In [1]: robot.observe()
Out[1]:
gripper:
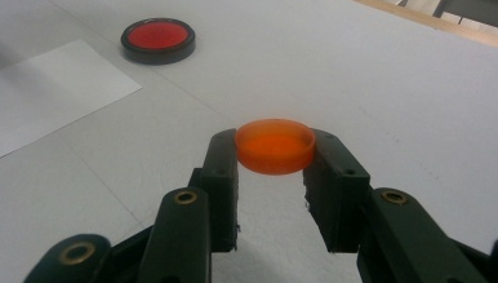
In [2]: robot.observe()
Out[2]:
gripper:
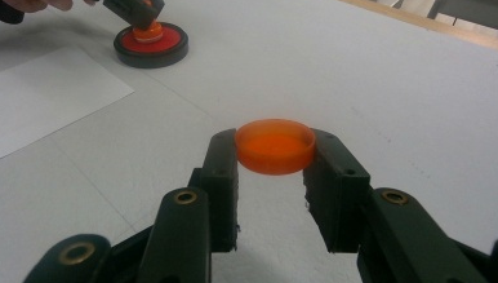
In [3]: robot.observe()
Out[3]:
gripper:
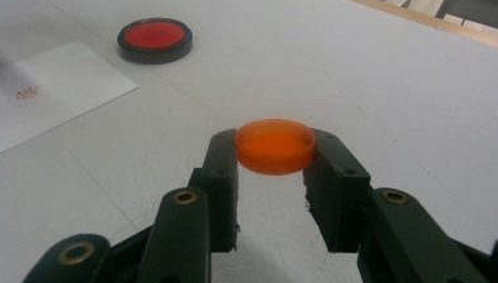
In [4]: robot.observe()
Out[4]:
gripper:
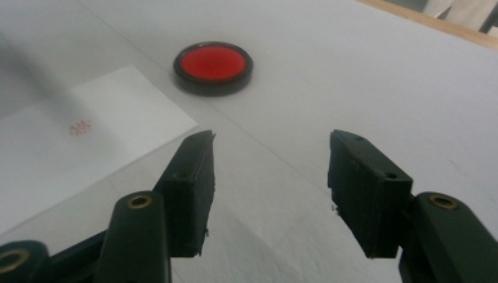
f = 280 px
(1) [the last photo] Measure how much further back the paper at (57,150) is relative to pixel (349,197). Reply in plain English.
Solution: From the camera, the paper at (57,150) is more distant than pixel (349,197) by 0.094 meters.
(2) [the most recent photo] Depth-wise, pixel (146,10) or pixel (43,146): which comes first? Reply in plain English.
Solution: The nearer to the camera, of pixel (146,10) and pixel (43,146), is pixel (43,146).
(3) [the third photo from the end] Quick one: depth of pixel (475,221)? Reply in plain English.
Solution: Along the camera's viewing axis, pixel (475,221) is 0.164 meters out.
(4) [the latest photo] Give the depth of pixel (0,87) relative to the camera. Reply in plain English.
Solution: The z-distance from the camera to pixel (0,87) is 0.223 meters.
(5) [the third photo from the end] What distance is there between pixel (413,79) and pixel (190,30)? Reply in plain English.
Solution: The Euclidean distance from pixel (413,79) to pixel (190,30) measures 0.233 meters.
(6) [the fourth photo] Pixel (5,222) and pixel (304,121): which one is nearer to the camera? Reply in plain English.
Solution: Comparing how far pixel (5,222) and pixel (304,121) are from the camera, the nearer is pixel (5,222).
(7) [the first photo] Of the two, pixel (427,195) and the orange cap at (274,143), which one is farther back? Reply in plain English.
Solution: Of pixel (427,195) and the orange cap at (274,143), the camera is farther from pixel (427,195).
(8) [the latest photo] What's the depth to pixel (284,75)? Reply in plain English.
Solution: The range from the camera to pixel (284,75) is 0.254 meters.
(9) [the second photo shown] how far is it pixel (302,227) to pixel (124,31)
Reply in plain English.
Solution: Between pixel (302,227) and pixel (124,31), the distance is 0.246 meters.
